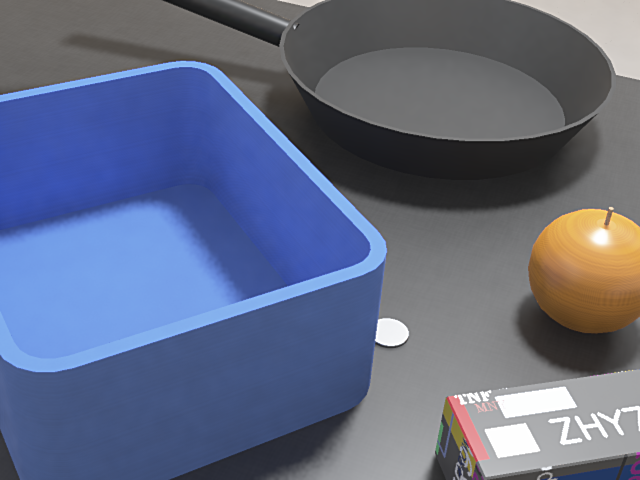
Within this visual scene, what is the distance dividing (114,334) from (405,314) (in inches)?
6.20

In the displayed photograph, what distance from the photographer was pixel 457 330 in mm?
526

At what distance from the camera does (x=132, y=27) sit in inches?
31.50

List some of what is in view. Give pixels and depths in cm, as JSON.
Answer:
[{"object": "pan", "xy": [435, 79], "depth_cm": 74.9}]

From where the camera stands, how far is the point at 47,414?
38.0cm

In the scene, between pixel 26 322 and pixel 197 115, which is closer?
pixel 26 322

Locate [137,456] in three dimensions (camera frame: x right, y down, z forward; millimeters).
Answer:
(-78, 93, 416)

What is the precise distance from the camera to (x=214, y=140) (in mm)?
585

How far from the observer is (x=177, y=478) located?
43.6 centimetres

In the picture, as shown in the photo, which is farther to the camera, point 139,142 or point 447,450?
point 139,142

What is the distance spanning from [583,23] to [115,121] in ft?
9.038

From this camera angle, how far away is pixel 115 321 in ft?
1.678

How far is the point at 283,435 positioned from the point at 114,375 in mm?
108

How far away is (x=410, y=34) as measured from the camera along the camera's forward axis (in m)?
0.790

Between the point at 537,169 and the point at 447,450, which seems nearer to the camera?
the point at 447,450

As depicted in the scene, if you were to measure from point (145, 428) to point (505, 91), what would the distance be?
0.440 meters

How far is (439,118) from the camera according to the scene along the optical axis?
2.300ft

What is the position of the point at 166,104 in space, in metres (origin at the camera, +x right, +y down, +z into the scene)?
(-0.092, -0.081, 0.577)
